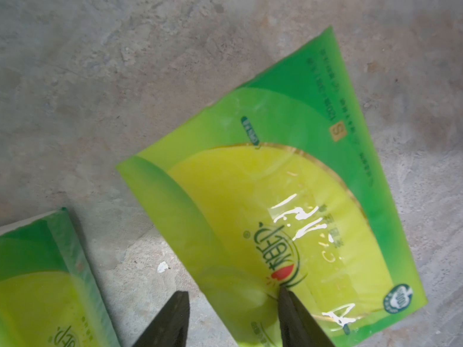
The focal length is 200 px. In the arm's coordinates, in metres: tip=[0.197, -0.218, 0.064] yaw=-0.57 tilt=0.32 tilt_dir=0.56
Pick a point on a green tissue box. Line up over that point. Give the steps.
Green tissue box: pixel (265, 199)
Spot straight below the gripper: (235, 296)
Error right in the picture ≈ 0.012 m
Error up in the picture ≈ 0.047 m
Picture right, in the arm's axes = (cos(yaw), sin(yaw)) = (cos(-0.57), sin(-0.57)) = (0.842, -0.540)
Picture up, in the arm's axes = (-sin(yaw), cos(yaw)) = (0.540, 0.842)
Move = error right × picture right + error up × picture up = 0.012 × (0.842, -0.540) + 0.047 × (0.540, 0.842) = (0.035, 0.033) m
Target = tip + move = (0.197, -0.218) + (0.035, 0.033) = (0.232, -0.185) m
Distance to move = √(0.035² + 0.033²) = 0.048 m
Lined up before moving (within 0.02 m)? 0.048 ≥ 0.02, so no
